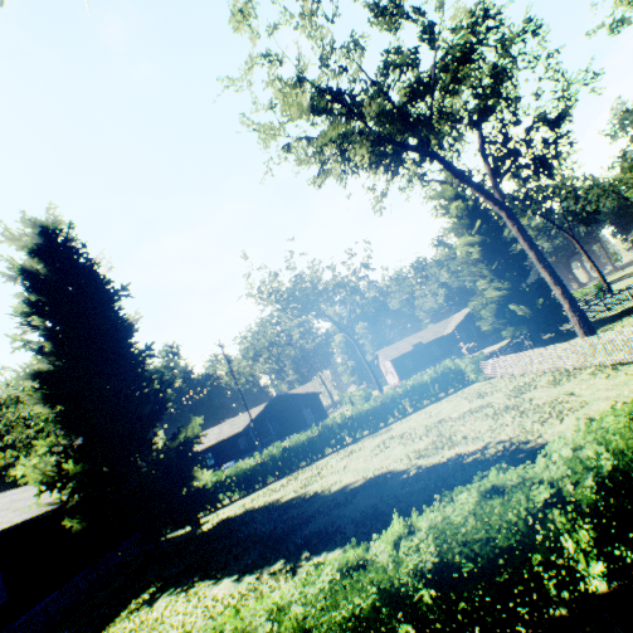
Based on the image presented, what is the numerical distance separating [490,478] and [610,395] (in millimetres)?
9460

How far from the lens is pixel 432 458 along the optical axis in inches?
590

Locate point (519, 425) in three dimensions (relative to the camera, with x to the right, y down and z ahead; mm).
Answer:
(7093, 3810, 13760)

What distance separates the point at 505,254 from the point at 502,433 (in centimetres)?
2136

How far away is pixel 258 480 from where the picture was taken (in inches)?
1129

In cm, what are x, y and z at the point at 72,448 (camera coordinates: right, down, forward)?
(-1212, 657, 2081)

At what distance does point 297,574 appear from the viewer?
34.6 feet

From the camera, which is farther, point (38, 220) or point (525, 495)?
point (38, 220)

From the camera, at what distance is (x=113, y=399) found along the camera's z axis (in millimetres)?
20903

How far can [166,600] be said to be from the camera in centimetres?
1367

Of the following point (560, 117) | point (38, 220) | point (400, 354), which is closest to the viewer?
point (560, 117)

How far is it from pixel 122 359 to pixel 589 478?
72.3ft

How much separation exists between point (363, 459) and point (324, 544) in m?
9.48

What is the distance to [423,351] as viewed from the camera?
210ft

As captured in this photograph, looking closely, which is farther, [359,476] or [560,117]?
[560,117]

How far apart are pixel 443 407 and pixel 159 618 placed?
18270mm

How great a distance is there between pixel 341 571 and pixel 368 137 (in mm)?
18425

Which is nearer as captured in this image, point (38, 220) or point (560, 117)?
point (560, 117)

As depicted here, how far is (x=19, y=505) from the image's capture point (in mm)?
20375

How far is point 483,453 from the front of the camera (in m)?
12.6

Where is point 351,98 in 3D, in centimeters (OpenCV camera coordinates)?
(183, -1110, 2030)

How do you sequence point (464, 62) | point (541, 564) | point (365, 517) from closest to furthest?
point (541, 564), point (365, 517), point (464, 62)

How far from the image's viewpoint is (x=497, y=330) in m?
31.2
